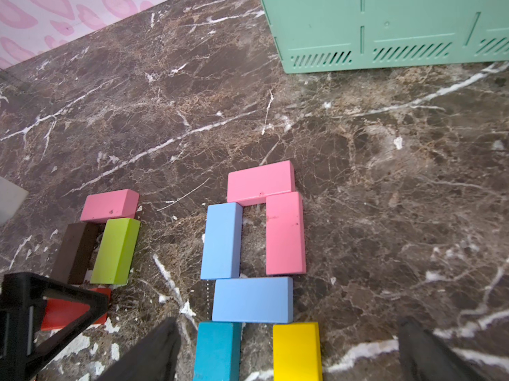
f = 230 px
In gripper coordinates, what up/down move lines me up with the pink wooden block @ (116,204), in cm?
2.5 down
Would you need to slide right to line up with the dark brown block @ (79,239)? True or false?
False
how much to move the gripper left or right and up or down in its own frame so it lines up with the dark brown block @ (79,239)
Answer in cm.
22.3 to the left / 5.6 down
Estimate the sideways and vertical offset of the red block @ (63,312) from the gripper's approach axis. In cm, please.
21.2 to the left / 9.6 down
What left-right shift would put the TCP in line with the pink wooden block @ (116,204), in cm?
18.5 to the left
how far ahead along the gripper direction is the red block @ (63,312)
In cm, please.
8.4
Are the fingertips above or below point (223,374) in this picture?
Above
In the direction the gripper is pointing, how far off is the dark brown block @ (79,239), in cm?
13.6
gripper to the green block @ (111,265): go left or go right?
left
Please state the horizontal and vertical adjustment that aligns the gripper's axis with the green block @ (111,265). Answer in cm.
17.1 to the left / 6.3 down
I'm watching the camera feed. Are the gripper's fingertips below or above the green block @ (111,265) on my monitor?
Below
